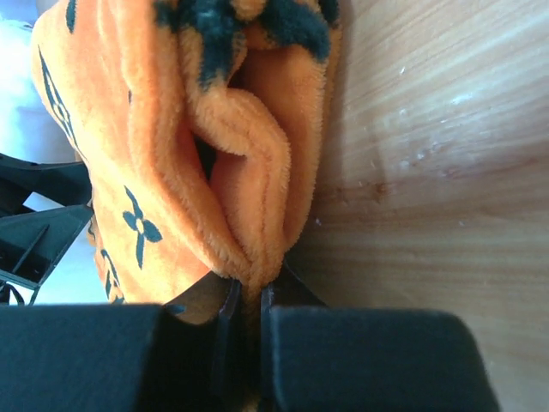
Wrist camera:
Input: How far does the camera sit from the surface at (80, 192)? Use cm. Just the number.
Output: 36.1
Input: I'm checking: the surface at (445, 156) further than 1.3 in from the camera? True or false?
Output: true
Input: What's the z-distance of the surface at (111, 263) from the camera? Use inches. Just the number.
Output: 10.4
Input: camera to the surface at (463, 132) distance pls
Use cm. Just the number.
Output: 7.6
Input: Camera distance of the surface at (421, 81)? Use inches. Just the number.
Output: 3.2
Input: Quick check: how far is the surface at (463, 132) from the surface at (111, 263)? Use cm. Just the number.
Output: 26.2
